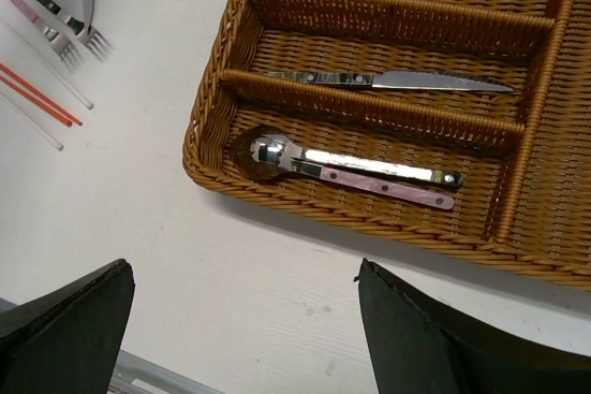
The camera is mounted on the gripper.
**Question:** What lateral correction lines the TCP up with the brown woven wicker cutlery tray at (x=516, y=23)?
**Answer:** For the brown woven wicker cutlery tray: 0.198 meters to the right.

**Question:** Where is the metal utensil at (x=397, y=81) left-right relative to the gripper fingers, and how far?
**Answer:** Around 0.127 meters to the right.

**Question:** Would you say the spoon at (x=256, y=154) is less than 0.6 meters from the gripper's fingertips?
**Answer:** yes

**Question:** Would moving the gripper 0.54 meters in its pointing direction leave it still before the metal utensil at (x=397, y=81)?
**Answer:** no

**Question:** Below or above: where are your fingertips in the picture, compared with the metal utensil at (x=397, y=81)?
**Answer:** In the picture, the fingertips are below the metal utensil at (x=397, y=81).

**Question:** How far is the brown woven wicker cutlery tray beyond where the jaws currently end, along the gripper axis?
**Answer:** Roughly 0.238 meters.

